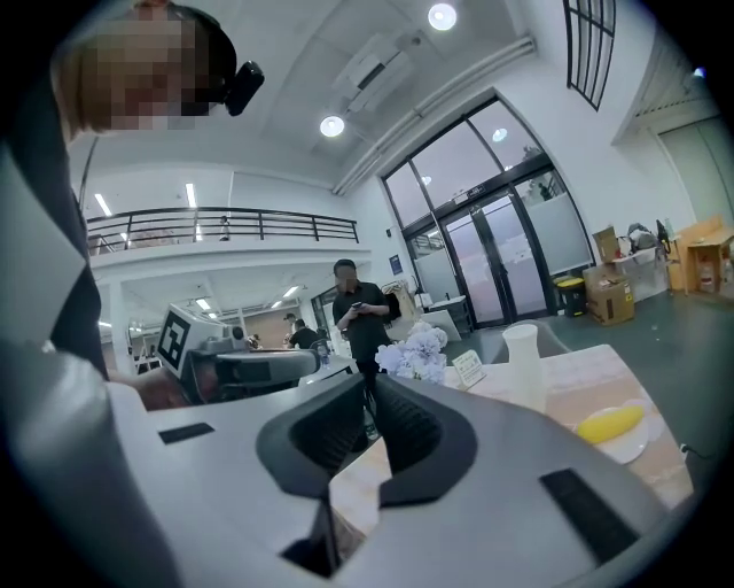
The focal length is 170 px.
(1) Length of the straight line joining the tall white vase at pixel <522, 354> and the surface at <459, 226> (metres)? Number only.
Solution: 3.67
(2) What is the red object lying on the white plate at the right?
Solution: The object on the plate is yellow, not red.
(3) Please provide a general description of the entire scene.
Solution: The photograph shows a bright, high-ceilinged indoor space with an upper level behind a dark railing and large glazed doors. Grey gripper equipment with dark jaws occupies the foreground, beside a table with several objects on it. A few people are present, including one very close to the camera at the upper left.
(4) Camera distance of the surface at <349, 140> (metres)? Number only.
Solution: 4.17
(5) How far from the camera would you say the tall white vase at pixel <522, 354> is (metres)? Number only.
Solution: 0.29
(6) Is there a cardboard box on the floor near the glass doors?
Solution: Yes, a cardboard box stands on the floor to the right of the doors.
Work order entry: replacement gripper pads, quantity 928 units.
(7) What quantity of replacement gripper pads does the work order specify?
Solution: The work order specifies 928 units.
